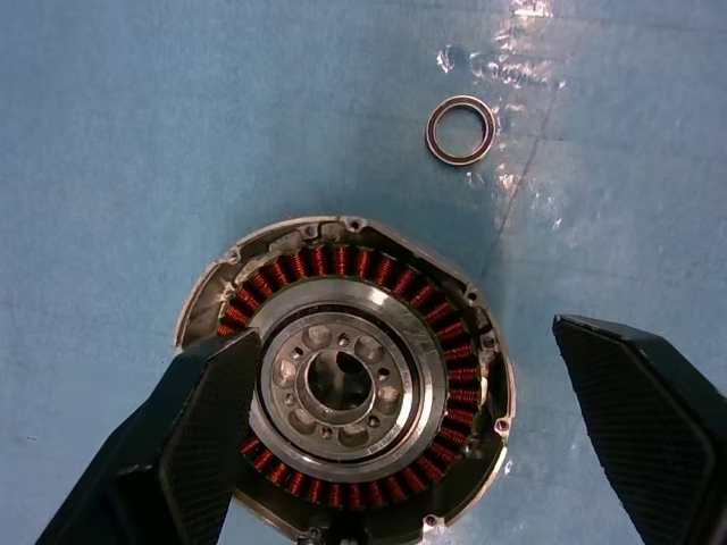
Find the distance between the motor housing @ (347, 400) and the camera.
Around 12.0 centimeters.
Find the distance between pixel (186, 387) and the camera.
Around 7.1 centimeters.
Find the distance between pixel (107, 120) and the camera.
Around 14.7 centimeters.
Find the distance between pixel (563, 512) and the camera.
Around 15.0 centimeters.
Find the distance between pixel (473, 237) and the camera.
Around 13.8 centimeters.
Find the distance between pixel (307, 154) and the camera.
Around 14.2 centimeters.
